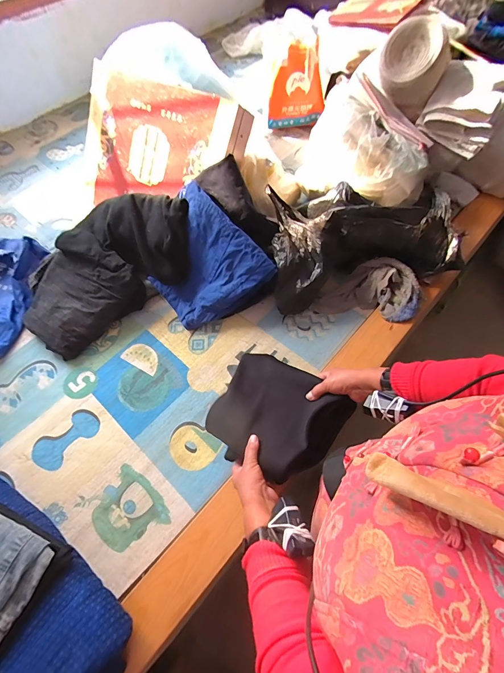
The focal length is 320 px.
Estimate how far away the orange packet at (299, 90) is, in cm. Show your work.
Edges: (296, 41), (296, 127)
True span ~ 30.4 cm
Span in pixels = 127 - 41 = 86 px
Distance from the camera = focal length * true span / span in pixels = 320 * 30.4 / 86 = 113.1 cm
